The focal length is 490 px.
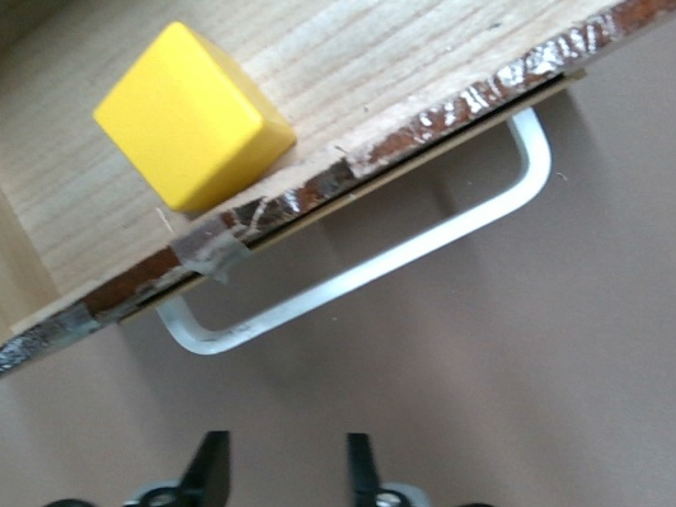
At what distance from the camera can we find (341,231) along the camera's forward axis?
0.342 meters

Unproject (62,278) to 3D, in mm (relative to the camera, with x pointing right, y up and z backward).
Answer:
(-143, -13, -248)

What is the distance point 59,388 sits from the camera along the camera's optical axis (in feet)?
1.306

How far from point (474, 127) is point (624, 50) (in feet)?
0.694

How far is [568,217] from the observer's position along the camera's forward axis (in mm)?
315

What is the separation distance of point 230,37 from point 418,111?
111 millimetres

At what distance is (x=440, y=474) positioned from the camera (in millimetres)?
346

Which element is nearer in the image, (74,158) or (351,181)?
(351,181)

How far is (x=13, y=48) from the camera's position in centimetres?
23.1

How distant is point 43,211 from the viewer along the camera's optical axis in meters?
0.245

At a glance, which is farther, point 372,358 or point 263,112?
point 372,358

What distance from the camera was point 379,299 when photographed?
1.122ft

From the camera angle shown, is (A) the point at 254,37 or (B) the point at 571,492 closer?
(A) the point at 254,37

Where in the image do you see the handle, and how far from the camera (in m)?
(416,253), 0.191 m

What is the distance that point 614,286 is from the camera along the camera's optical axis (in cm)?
31.4

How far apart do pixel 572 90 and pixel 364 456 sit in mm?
266

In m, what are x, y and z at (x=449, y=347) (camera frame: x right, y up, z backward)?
(0.076, -0.064, -0.337)

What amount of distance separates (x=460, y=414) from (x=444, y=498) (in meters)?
0.065
